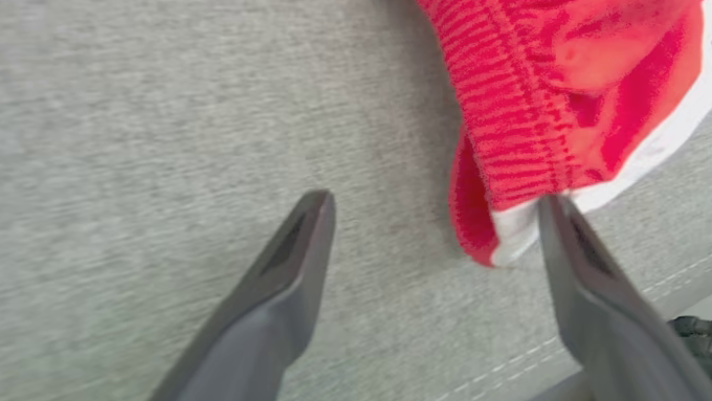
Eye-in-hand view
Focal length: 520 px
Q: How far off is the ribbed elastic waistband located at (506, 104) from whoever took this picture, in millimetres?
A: About 115 mm
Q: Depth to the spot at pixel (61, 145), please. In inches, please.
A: About 4.3 in
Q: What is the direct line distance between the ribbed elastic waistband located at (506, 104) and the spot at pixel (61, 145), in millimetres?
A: About 94 mm
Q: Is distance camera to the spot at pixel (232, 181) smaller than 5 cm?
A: No
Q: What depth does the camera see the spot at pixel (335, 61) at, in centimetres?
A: About 12.9 cm
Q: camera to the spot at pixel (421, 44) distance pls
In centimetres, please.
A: About 13.7 cm
